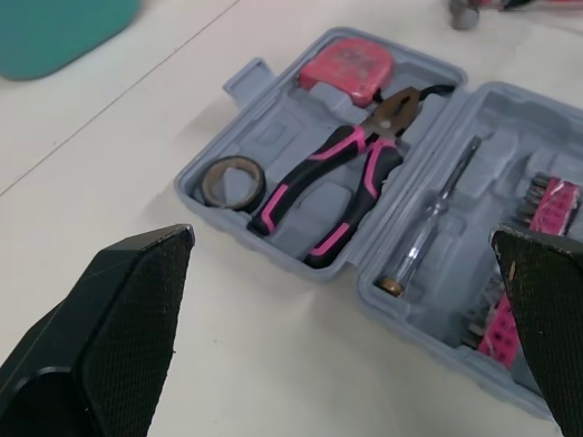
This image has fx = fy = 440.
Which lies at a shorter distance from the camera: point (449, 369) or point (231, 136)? point (449, 369)
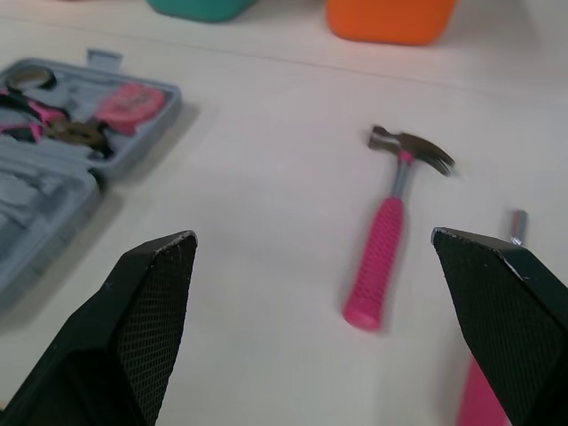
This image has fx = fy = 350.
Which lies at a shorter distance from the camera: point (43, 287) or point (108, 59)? point (43, 287)
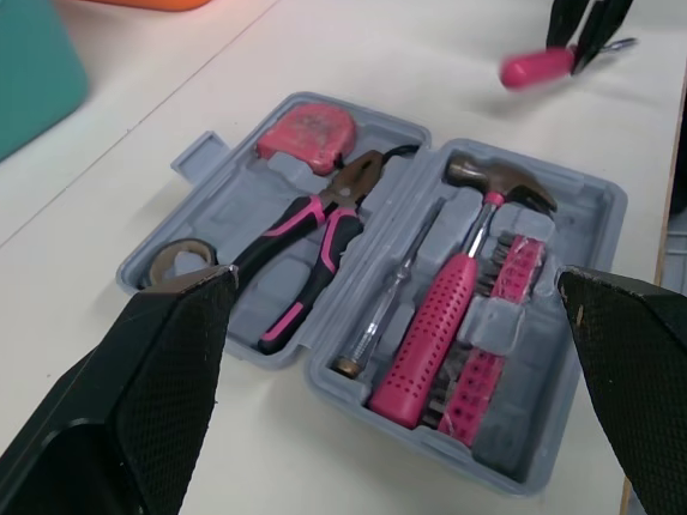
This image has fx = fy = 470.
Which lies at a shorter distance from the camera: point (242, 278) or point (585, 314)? point (585, 314)
